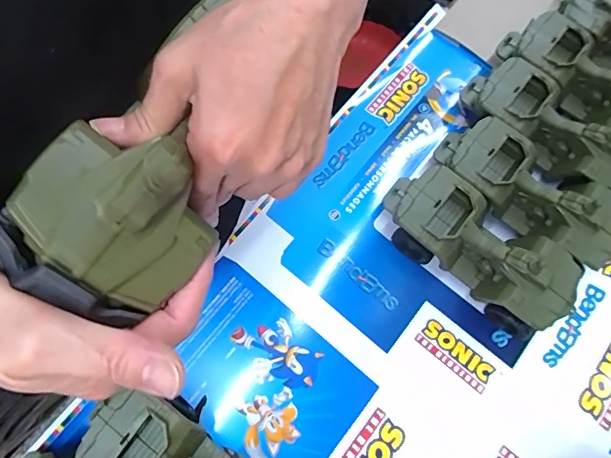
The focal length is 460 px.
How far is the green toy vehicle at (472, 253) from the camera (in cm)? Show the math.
Endpoints: (396, 183), (569, 313)
True size ≈ 21.5 cm
Size in the image = √((569 − 396)² + (313 − 183)²) = 216 px
Distance from the camera = focal length × true size / size in the image = 460 × 21.5 / 216 = 45.8 cm
